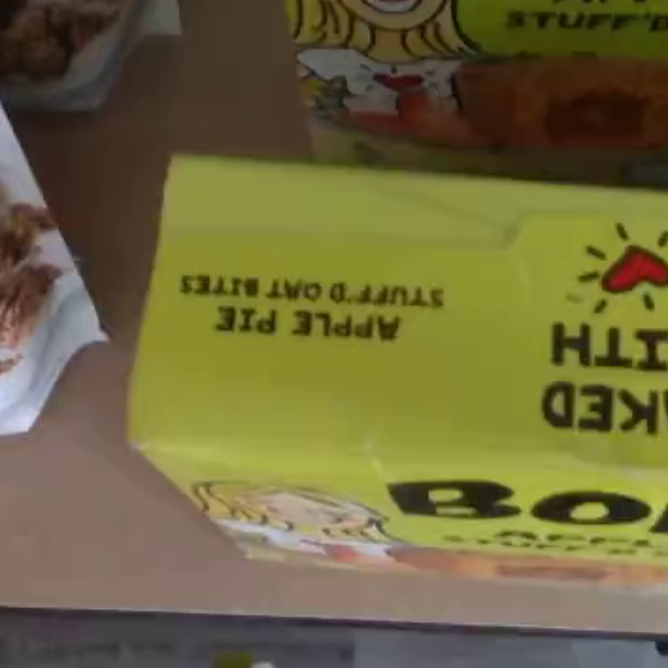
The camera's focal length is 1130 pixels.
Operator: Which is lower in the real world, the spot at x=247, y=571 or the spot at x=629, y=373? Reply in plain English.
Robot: The spot at x=247, y=571 is lower.
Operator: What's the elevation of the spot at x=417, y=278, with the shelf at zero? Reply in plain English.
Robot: Its height is 154 mm.
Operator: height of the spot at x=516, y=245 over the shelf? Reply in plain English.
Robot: Its height is 154 mm.
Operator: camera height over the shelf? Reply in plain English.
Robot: It's 323 mm up.
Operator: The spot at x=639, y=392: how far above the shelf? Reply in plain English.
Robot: It's 154 mm up.
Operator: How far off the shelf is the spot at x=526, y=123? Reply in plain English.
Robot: It's 47 mm up.
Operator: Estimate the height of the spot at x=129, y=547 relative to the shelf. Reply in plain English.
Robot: It's 0 mm up.
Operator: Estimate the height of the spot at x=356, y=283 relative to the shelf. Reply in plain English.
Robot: Its height is 154 mm.
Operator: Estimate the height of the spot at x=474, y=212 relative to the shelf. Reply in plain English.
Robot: Its height is 153 mm.
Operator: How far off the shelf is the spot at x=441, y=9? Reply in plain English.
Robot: Its height is 97 mm.
